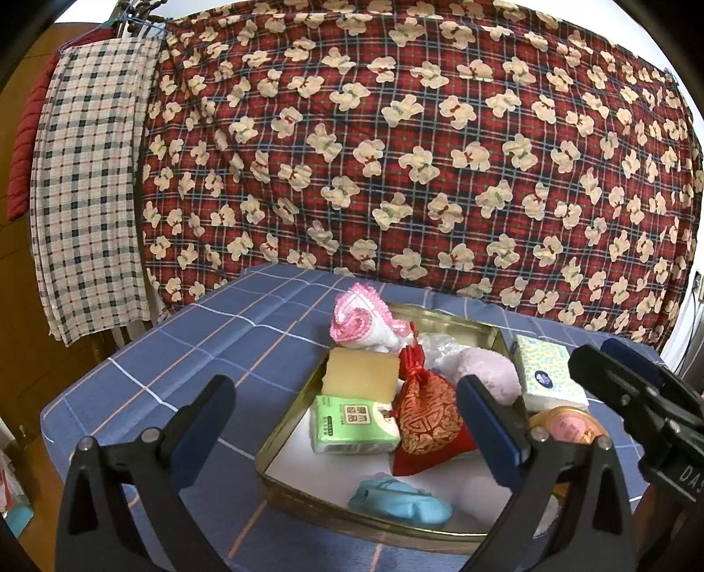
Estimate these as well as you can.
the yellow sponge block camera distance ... 0.222 m
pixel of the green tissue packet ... 348,425
